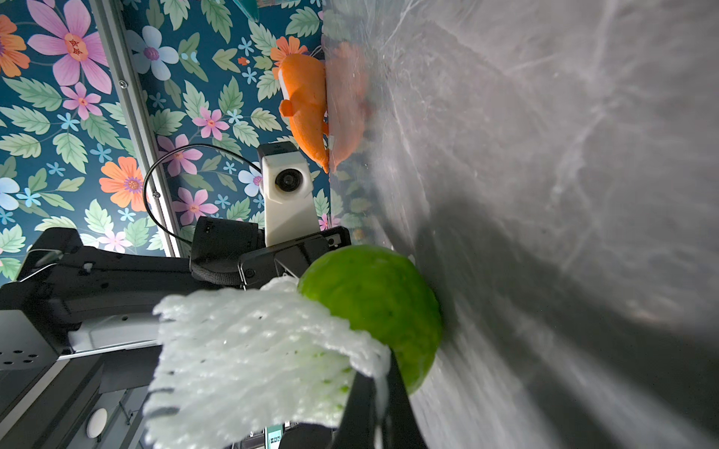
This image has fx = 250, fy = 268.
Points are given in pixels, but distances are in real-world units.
Pixel (x=197, y=194) and pixel (x=637, y=175) are 763 mm apart.
The vector from pixel (x=148, y=228) to pixel (x=534, y=365) has a length of 817 mm.
Pixel (x=197, y=194) appears at a camera distance of 632 mm.
In this photo, of pixel (x=534, y=365) and pixel (x=637, y=175), the more distant one is pixel (x=534, y=365).
